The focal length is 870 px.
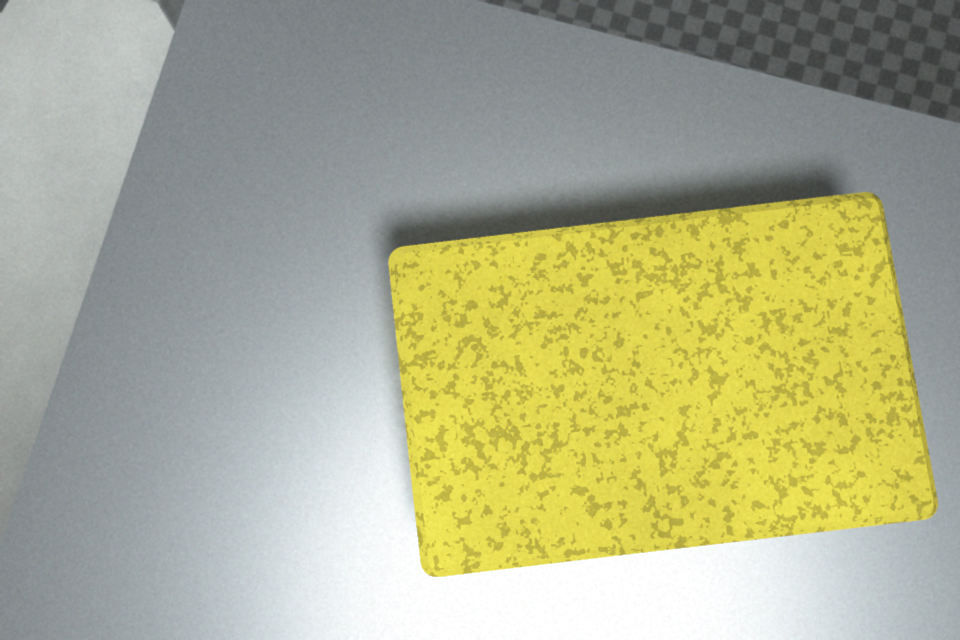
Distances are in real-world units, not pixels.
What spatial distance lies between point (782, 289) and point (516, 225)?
0.228 ft

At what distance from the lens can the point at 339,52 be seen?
0.232 m

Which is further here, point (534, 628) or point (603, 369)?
point (534, 628)

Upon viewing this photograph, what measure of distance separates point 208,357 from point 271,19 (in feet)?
0.301

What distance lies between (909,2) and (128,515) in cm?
162.1

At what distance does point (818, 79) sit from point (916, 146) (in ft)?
4.499

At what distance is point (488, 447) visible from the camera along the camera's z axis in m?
0.183

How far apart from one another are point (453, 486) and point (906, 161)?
0.478ft

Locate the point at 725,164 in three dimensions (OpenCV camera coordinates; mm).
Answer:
(64, -40, 226)

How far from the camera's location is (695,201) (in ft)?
0.738

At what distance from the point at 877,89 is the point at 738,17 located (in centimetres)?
26.2

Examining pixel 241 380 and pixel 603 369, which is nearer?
pixel 603 369

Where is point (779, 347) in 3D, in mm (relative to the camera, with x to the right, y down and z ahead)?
(64, 6, 185)

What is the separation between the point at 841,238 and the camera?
188 mm

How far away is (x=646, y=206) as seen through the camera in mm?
225

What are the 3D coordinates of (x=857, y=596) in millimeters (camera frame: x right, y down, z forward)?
(92, 67, 211)

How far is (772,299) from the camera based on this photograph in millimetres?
186

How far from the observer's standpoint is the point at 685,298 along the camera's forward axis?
187 millimetres

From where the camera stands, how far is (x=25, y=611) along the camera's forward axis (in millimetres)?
213

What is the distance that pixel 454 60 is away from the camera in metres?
0.231
